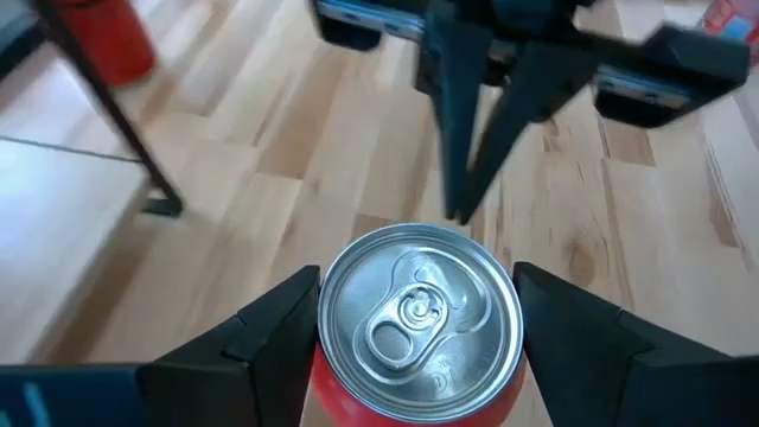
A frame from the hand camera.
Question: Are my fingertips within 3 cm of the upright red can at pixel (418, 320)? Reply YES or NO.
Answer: YES

